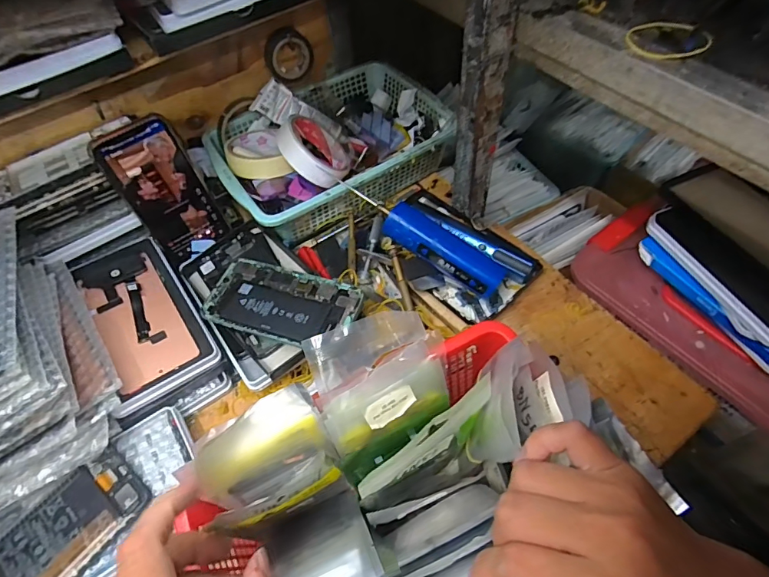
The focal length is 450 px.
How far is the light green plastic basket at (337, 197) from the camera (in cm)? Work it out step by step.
Opposite edges: (231, 196), (443, 103)
Physical size parallel to the image plane ≈ 28.5 cm
Size in the image = sqrt((443 - 231)^2 + (196 - 103)^2) = 232 px
Distance = focal length * physical size / size in the image = 450 * 28.5 / 232 = 55.3 cm
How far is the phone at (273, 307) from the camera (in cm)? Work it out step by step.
Opposite edges: (216, 285), (355, 319)
Physical size parallel to the image plane ≈ 13.8 cm
Size in the image = sqrt((355 - 216)^2 + (319 - 285)^2) = 143 px
Distance = focal length * physical size / size in the image = 450 * 13.8 / 143 = 43.4 cm
